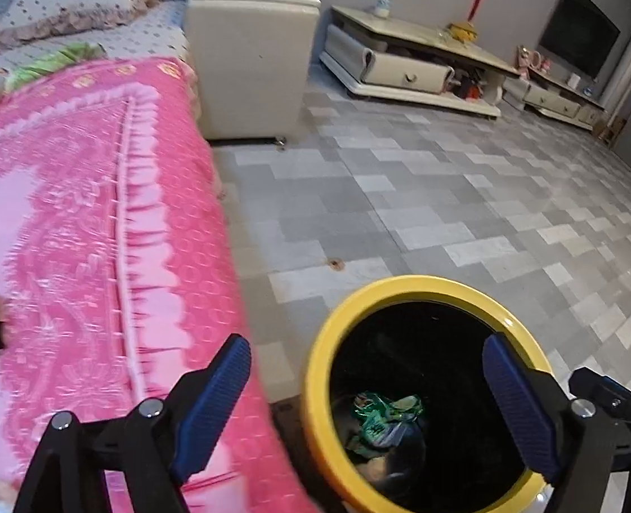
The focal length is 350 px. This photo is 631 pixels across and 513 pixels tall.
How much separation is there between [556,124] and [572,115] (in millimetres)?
429

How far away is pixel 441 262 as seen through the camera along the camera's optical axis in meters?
1.078

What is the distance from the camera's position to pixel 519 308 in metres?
0.996

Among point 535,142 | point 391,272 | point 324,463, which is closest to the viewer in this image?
point 324,463

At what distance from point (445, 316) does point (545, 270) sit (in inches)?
42.50

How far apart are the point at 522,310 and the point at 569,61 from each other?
3677 mm

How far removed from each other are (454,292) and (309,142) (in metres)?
1.189

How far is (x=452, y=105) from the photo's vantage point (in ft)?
6.633

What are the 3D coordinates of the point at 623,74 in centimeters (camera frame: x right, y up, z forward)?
(394.8, 242.2, 269.2)

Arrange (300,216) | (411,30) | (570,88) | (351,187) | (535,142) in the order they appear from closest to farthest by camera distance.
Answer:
(300,216)
(351,187)
(411,30)
(535,142)
(570,88)

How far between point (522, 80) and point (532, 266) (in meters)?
2.538

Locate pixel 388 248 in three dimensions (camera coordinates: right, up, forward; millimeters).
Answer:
(228, 26, 1075)

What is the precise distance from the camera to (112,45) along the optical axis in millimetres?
774

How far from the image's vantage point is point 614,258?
1.359 metres

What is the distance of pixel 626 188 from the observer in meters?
2.292

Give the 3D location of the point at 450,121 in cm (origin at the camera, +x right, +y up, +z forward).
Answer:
(83.9, 86.3, 197.0)

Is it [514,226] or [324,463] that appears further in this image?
[514,226]

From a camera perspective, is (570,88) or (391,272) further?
(570,88)

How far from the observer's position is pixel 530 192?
1580 mm

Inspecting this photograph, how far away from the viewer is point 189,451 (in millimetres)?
74

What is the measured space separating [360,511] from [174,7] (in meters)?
1.735

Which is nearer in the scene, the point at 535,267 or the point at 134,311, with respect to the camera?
the point at 134,311

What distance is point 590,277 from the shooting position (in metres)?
1.194
